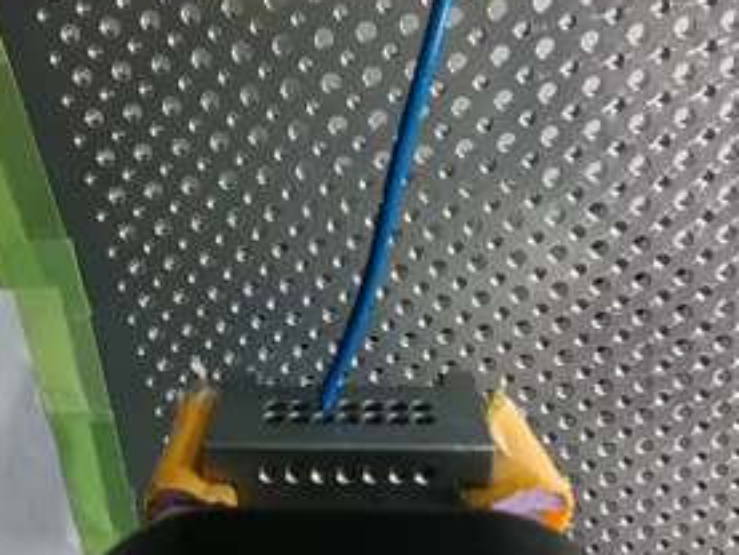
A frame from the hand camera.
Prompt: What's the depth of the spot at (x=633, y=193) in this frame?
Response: about 39.8 centimeters

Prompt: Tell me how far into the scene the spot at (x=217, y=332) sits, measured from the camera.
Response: about 44.1 centimeters

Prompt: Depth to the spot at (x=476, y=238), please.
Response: about 41.2 centimeters

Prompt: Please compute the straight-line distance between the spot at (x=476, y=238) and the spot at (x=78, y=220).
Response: about 20.8 centimeters

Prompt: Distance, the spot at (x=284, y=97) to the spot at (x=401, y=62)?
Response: about 5.8 centimeters

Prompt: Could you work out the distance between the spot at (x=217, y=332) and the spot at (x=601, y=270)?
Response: about 20.7 centimeters

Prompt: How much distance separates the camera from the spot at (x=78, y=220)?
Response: about 42.1 centimeters

